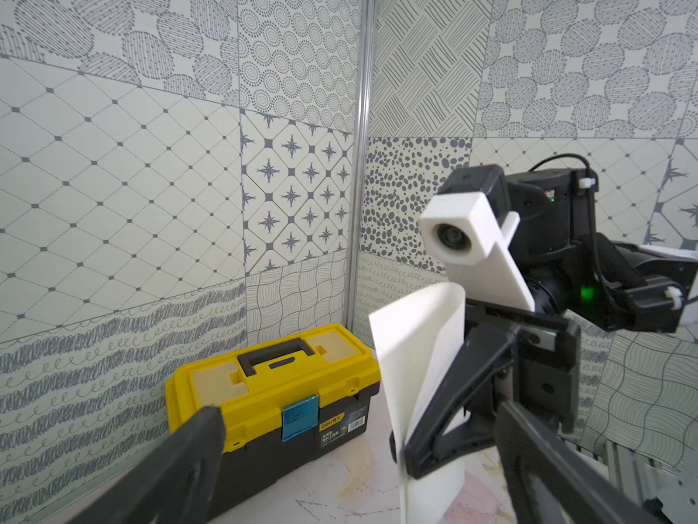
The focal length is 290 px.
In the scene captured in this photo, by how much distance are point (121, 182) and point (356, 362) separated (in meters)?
0.483

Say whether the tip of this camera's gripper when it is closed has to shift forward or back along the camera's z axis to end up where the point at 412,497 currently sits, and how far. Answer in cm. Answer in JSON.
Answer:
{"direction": "forward", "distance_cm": 5.2}

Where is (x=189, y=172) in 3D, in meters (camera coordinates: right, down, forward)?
(-0.293, -0.155, 0.552)

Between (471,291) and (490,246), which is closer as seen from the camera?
(490,246)

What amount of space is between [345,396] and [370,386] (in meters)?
0.058

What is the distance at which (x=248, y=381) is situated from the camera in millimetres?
493

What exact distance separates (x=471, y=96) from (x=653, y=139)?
35.8cm

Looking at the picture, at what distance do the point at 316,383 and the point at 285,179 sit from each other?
1.497ft

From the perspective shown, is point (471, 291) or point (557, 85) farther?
point (557, 85)

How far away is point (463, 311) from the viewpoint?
0.519ft

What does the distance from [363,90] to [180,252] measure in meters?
0.655

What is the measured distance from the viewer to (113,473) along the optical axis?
1.842 feet

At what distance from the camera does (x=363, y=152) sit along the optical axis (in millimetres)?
915

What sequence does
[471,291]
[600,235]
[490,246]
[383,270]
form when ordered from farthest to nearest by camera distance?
[383,270]
[600,235]
[471,291]
[490,246]

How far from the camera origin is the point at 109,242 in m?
0.480

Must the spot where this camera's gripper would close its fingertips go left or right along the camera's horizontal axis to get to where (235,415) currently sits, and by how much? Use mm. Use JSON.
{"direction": "left", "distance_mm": 167}

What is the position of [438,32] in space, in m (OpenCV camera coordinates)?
(0.226, -0.540, 0.718)

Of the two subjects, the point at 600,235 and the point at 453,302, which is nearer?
the point at 453,302

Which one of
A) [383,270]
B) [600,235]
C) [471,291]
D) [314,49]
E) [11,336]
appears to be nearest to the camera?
[471,291]

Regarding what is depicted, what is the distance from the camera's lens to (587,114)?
1.858 feet

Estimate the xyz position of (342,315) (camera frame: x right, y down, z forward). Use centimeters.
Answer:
(-2.3, 18.1, 106.4)

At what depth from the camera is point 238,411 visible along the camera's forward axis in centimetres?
43.9

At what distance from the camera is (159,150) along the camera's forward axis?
1.663 feet

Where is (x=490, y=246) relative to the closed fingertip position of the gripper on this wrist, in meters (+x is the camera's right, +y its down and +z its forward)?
(0.067, -0.055, 0.048)

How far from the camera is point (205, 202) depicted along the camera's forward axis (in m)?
0.586

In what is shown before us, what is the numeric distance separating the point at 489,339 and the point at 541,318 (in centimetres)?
3.5

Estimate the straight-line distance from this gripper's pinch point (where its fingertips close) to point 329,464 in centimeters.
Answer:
56.6
